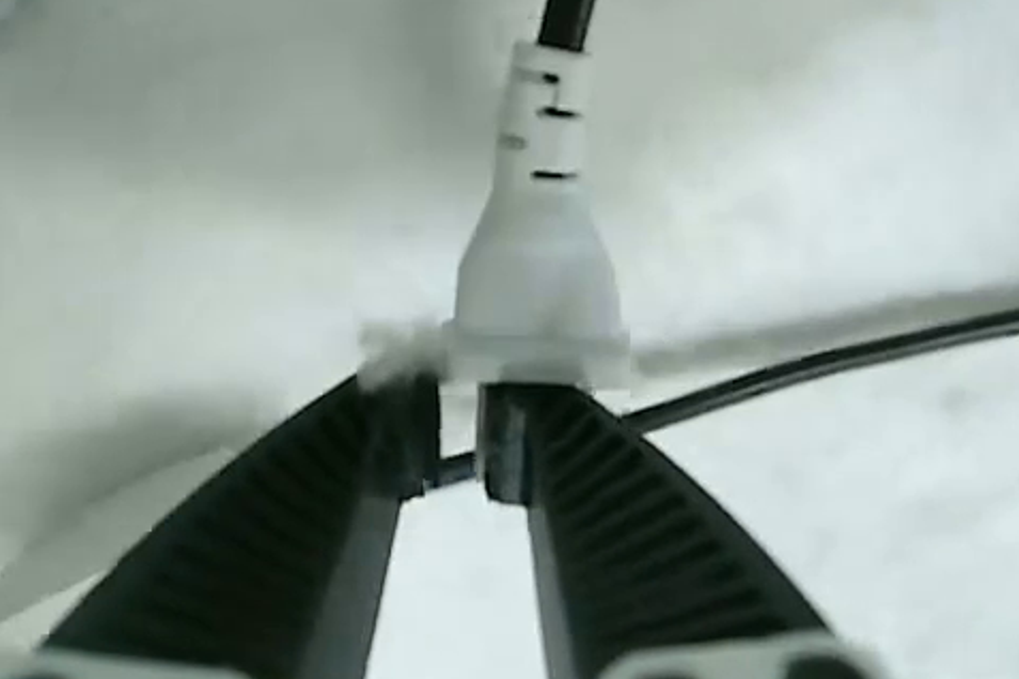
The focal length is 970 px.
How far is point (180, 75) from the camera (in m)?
0.134
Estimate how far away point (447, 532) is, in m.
0.172
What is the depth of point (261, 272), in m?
0.148
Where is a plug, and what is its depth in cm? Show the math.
Location: (539, 310)
Edges: (538, 45), (538, 381)
Size in the image = 381 - 45 = 336 px
True size: about 4.2 cm
Depth = focal length * true size / size in the image = 970 * 4.2 / 336 = 12.1 cm
